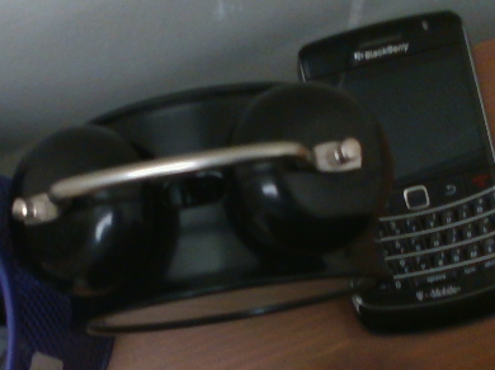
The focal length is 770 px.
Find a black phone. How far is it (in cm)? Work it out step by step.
Position in the image: (447, 241)
Edges: (377, 24), (447, 325)
Span in the image = sqrt((447 - 377)**2 + (325 - 24)**2) = 309 px
Physical span ~ 10.6 cm
Distance = focal length * physical span / span in the image = 770 * 10.6 / 309 = 26.4 cm
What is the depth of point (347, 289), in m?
0.227
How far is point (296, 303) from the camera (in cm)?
24.8
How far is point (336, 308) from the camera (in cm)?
27.7
